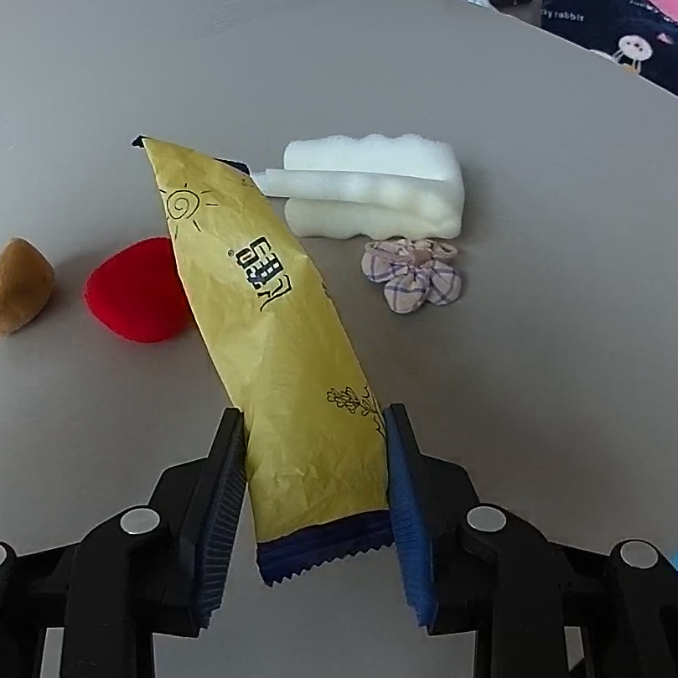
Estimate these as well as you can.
If a finger tracing straight across the picture must touch the checked fabric flower at (416, 277) before the long yellow snack wrapper, does it start from the right or left?
right
Would pulling the long yellow snack wrapper toward the checked fabric flower at (416, 277) mean dragging it to the left in the image?
no
To centre the red heart in a zoomed-in view, which direction should the view window pan, left or right?
left
Turned upside down by a half turn, would the image show the red heart in its left half?
no
